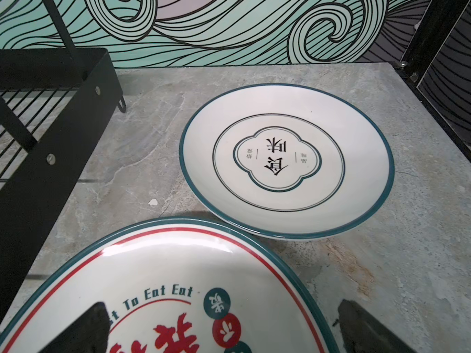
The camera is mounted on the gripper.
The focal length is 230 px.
### Along the gripper's forward direction, how far do the fingertips have left to the white clover-marked plate at <287, 165> in centimeters? Number only.
16.2

### Do you need to move left to be aligned with the white clover-marked plate at <287, 165>? (Y/N)
N.

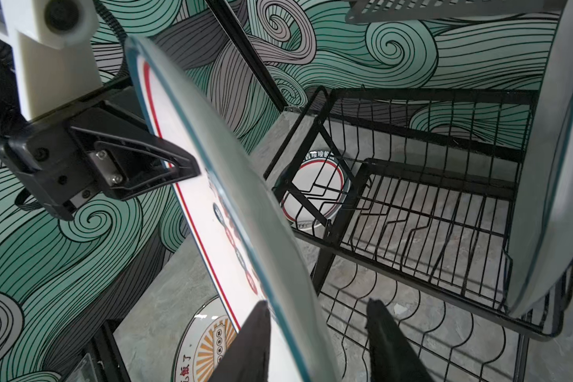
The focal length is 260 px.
### Along the gripper's forward direction, how far do the fingertips have left to the plate at <571, 162> in centimeters? Number only.
3.2

### Do you need to move left to be aligned with the plate at <571, 162>? (Y/N)
N.

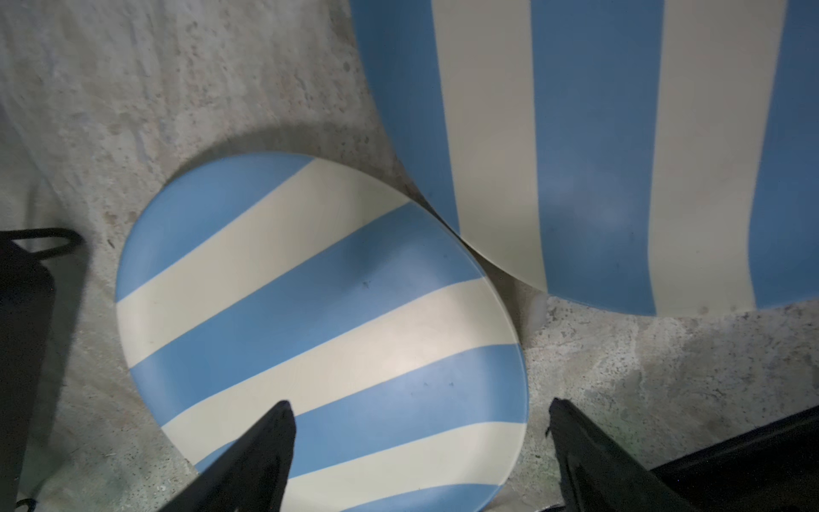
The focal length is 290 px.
### Along the gripper's forward direction, how far do the fingertips have left to the striped plate at <300, 289> in centimeters? Number only.
5.1

### Do you need to move left to be aligned with the striped plate at <300, 289>? (Y/N)
Y.

